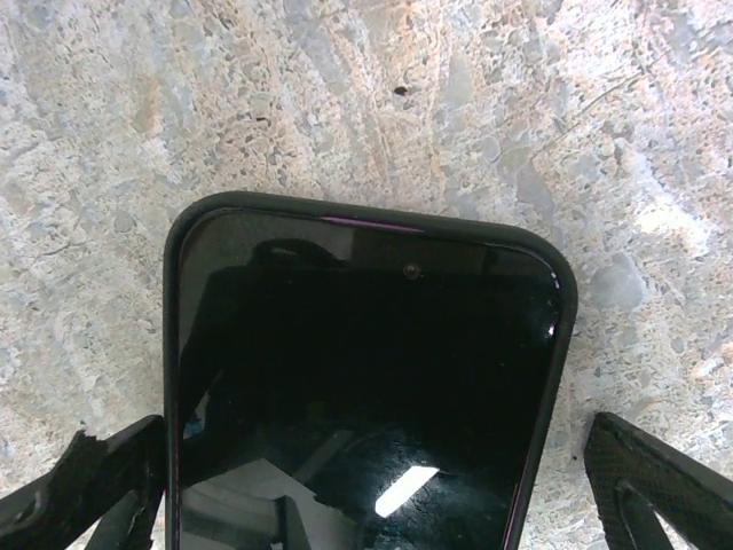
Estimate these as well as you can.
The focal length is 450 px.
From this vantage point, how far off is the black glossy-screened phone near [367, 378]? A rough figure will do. 9 centimeters
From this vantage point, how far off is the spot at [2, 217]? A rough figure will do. 9 centimeters
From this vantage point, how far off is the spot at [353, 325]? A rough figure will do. 9 centimeters
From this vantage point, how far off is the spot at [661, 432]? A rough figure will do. 9 centimeters
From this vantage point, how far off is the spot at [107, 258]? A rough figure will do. 9 centimeters
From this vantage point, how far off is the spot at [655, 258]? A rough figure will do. 9 centimeters
